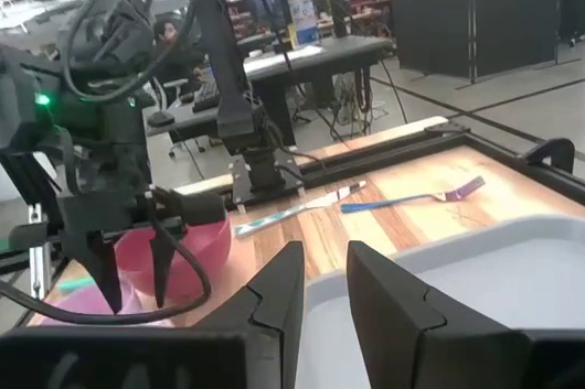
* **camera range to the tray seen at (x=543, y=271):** 13.8 inches
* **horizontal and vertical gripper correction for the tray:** Right: 9.3 inches, down: 5.5 inches
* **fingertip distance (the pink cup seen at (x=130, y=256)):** 16.5 inches
